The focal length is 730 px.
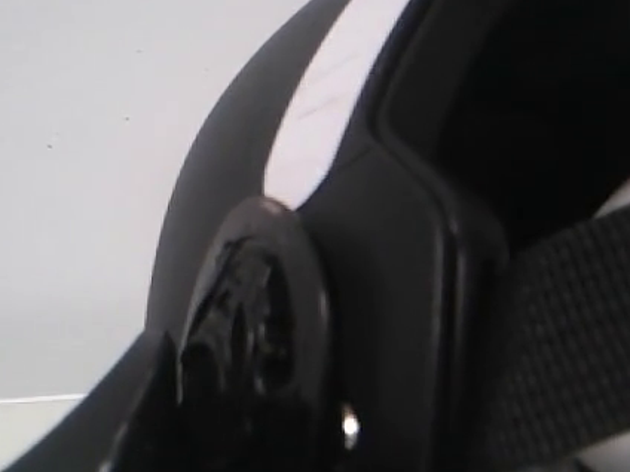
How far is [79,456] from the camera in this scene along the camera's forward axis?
3.15 inches

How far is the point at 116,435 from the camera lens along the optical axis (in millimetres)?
85

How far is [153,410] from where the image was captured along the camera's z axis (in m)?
0.095

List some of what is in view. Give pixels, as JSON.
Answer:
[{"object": "chin strap", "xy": [624, 310]}]

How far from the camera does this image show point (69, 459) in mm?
80

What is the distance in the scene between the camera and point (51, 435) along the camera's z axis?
8.5cm

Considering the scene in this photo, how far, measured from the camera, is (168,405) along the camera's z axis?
10.2 cm

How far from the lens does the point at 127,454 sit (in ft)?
0.274
